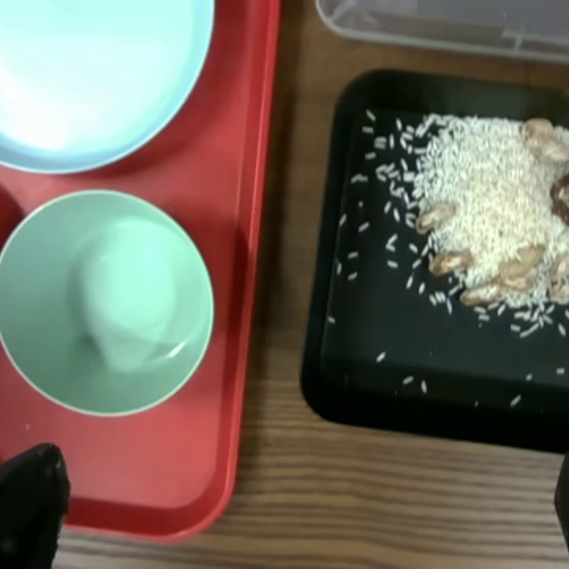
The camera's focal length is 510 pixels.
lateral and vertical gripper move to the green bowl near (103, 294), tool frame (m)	left 0.128; down 0.065
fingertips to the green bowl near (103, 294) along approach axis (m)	0.209
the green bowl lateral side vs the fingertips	left
